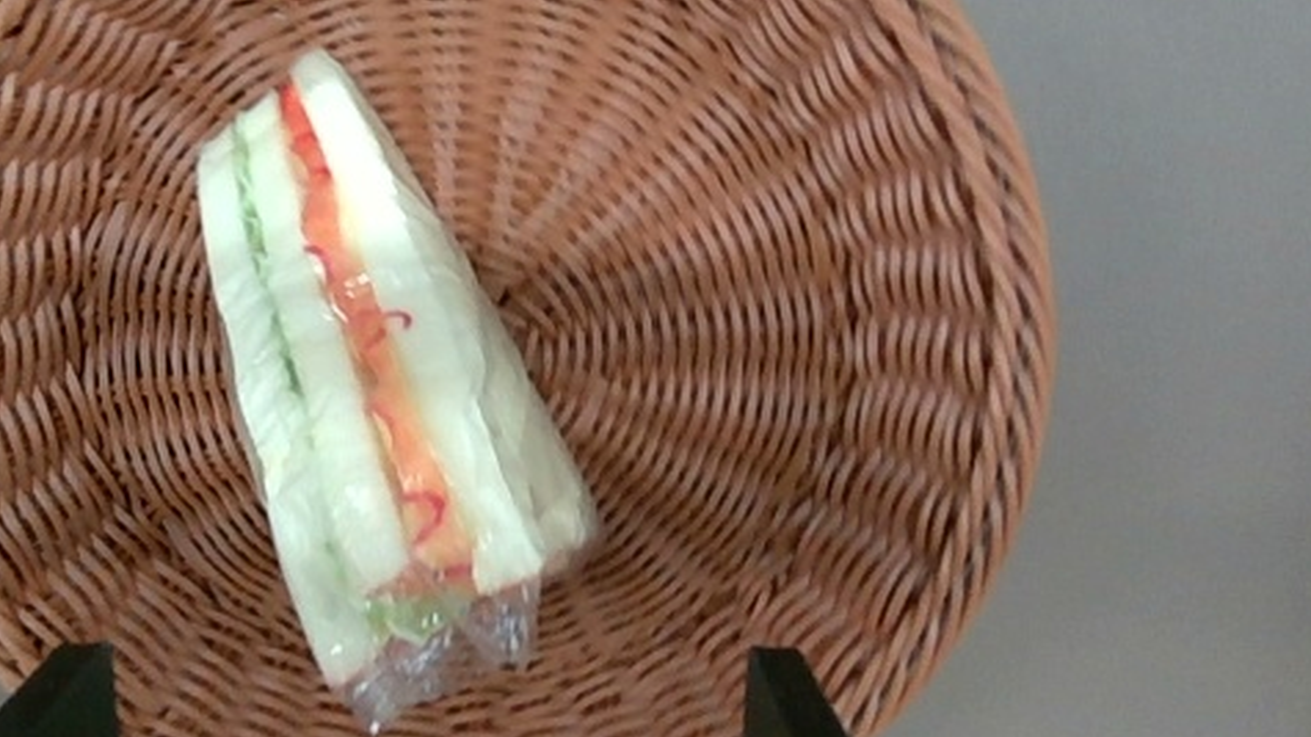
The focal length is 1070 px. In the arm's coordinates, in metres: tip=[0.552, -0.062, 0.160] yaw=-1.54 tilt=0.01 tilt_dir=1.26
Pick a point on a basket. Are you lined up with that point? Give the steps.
Basket: at (696, 111)
Going straight down, the gripper lands at: (452, 577)
Error right in the picture ≈ 0.062 m
Error up in the picture ≈ 0.086 m
Picture right, in the arm's axes = (cos(yaw), sin(yaw)) = (cos(-1.54), sin(-1.54)) = (0.031, -1.000)
Picture up, in the arm's axes = (-sin(yaw), cos(yaw)) = (1.000, 0.031)
Move = error right * picture right + error up * picture up = 0.062 * (0.031, -1.000) + 0.086 * (1.000, 0.031) = (0.088, -0.059) m
New position = tip + move = (0.552, -0.062) + (0.088, -0.059) = (0.640, -0.121) m
Length of the move = sqrt(0.088^2 + (-0.059)^2) = 0.106 m
Lined up (within 0.02 m)? 0.106 >= 0.02, so no
